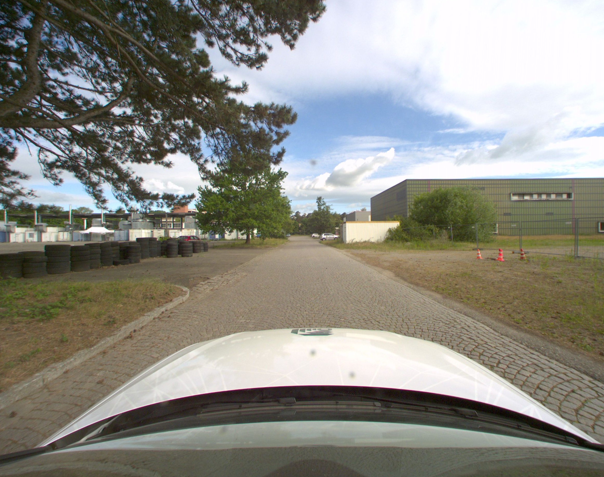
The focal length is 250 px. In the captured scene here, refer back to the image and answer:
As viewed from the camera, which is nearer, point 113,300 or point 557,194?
point 113,300

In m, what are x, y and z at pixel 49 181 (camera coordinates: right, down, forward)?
(-9.89, -2.23, 10.09)

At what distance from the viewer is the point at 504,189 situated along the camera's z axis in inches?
1651

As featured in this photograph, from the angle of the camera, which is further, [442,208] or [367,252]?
[442,208]

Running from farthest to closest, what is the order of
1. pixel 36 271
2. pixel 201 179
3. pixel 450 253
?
pixel 450 253 → pixel 36 271 → pixel 201 179

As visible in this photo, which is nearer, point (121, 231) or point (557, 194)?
point (557, 194)

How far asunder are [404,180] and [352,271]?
38.2 metres

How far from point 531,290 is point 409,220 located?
985 inches

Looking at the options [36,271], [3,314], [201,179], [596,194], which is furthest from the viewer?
[596,194]

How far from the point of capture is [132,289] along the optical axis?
237 inches

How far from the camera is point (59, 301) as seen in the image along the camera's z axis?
4.62 meters

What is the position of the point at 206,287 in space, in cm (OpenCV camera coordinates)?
(-275, 138, 737)

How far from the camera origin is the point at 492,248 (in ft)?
62.9

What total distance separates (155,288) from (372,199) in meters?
61.9

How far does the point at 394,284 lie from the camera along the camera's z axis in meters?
7.36

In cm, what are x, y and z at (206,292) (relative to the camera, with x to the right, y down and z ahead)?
(-257, 145, 692)

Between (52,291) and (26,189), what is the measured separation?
410 cm

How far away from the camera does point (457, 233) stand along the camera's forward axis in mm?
26517

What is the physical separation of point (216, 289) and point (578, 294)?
916cm

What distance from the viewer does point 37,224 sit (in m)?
63.9

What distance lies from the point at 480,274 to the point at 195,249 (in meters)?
19.7

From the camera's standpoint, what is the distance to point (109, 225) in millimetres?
65043

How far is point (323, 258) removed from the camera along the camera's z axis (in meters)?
15.6
